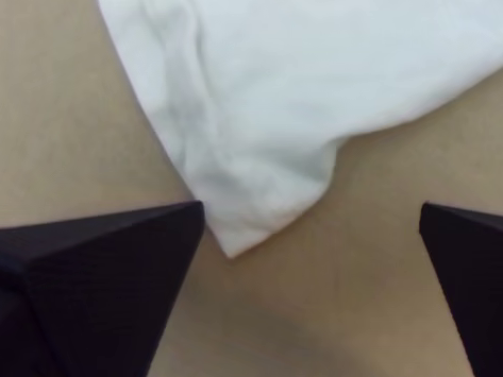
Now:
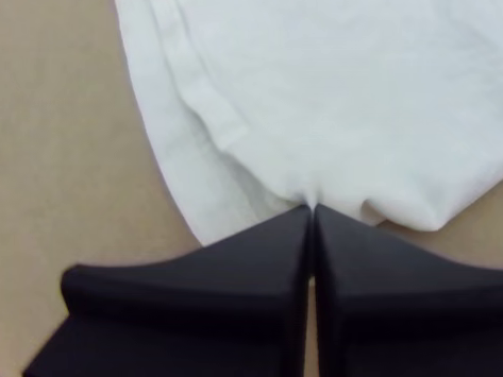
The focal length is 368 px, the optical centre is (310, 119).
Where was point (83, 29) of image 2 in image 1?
out of view
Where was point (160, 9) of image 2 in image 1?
out of view
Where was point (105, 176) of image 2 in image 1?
[53, 61]
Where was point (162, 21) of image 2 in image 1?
out of view
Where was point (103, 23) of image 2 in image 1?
out of view
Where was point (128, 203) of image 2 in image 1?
[77, 89]
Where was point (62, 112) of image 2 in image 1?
out of view
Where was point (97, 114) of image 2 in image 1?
out of view
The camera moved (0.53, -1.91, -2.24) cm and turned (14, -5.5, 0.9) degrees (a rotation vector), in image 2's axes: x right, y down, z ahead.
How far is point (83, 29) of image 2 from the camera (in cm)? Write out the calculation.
Match in image 1: out of view, so can't triangulate
Depth by eye ≈ 19.8 cm
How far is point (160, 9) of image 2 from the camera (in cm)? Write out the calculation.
Match in image 1: out of view, so can't triangulate
Depth by eye ≈ 20.5 cm
